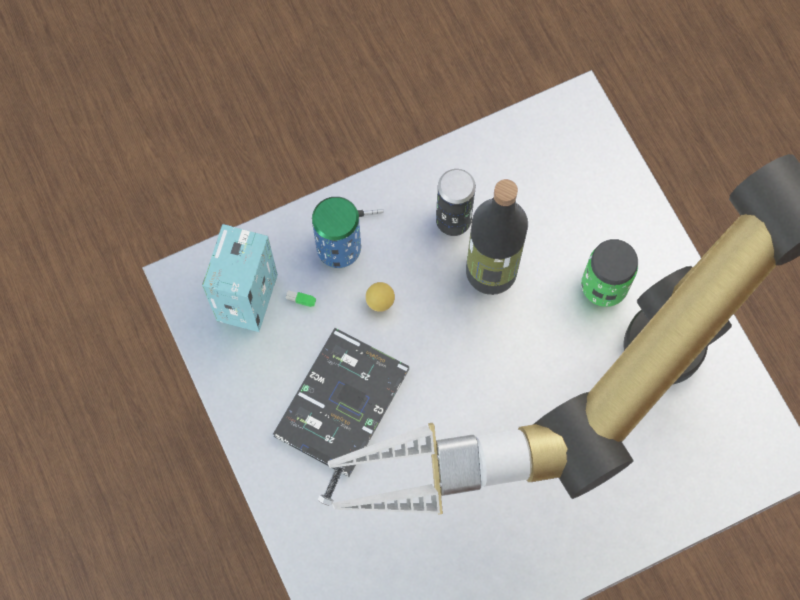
- Could you check if the box located at (x=240, y=278) is closer to the camera than 80 cm?
- no
- When you look at this picture and think about how far things are from the camera, which would you say is nearer, the can located at (x=337, y=231) or the bolt located at (x=331, y=487)?
- the bolt
- If I'm looking through this camera, how far away is the spot at pixel (x=762, y=508), in centimetres? Roughly is fine.
- 194 cm
- How far into the scene is the spot at pixel (x=4, y=26), counting from the camera, in centimetres? Roughly is fine.
- 306 cm
- Which is farther out, the spot at pixel (x=340, y=265) or the spot at pixel (x=45, y=566)?
- the spot at pixel (x=45, y=566)
- What distance is the spot at pixel (x=265, y=279) from the camera at, in centimetres? Roughly is fine.
- 196 cm
- In this image, is the spot at pixel (x=528, y=441) over 200 cm away from the camera?
- no
- How far into the scene is the spot at pixel (x=468, y=273), counting from the camera, in centimetres? Roughly is fine.
- 202 cm
